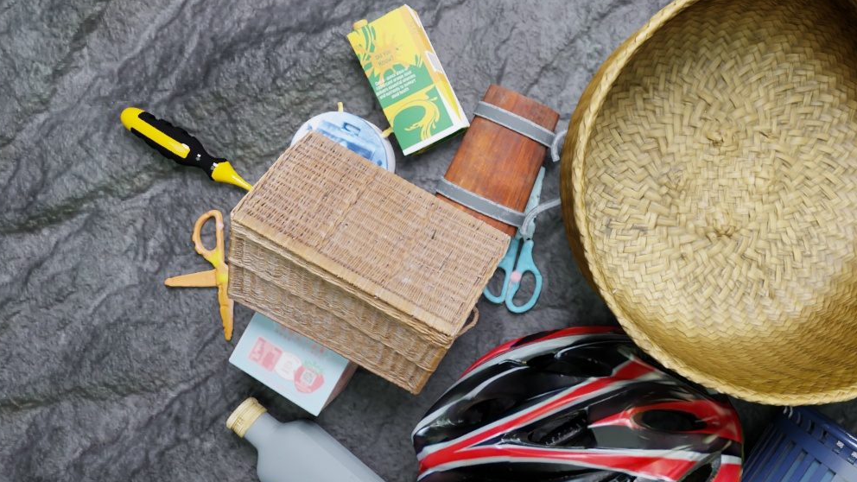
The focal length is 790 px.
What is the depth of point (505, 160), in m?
0.64
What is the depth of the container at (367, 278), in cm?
63.7
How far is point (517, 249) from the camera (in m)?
0.72
